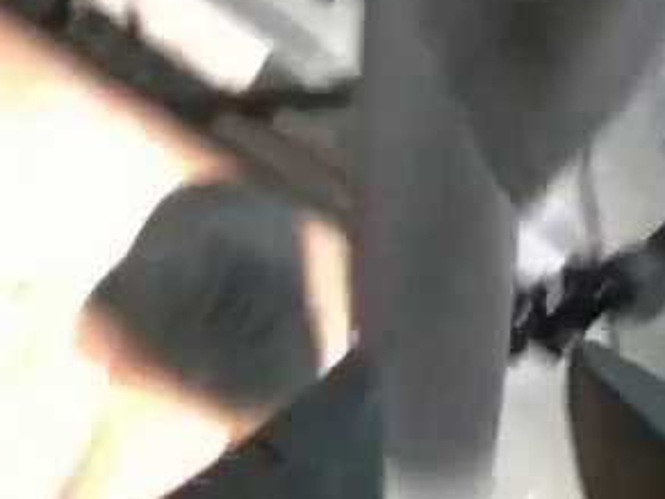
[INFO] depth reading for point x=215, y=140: 71 centimeters.
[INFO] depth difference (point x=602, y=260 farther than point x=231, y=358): 24 centimeters.
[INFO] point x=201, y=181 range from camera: 63 centimeters.
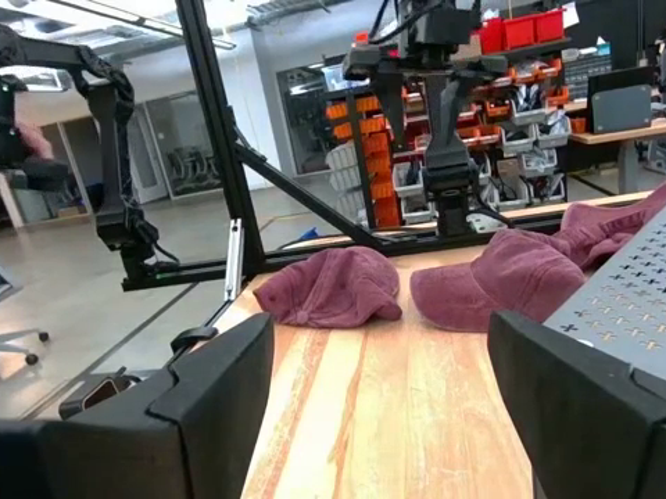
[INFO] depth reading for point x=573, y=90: 239 centimeters.
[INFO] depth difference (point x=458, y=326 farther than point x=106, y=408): 44 centimeters.
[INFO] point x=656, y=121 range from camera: 222 centimeters.
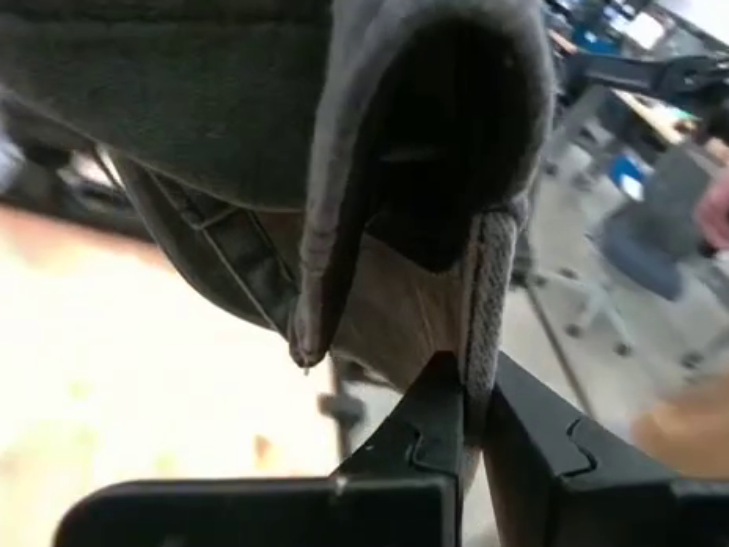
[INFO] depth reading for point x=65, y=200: 66 centimeters.
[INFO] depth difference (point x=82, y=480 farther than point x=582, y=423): 38 centimeters.
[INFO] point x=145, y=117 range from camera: 11 centimeters.
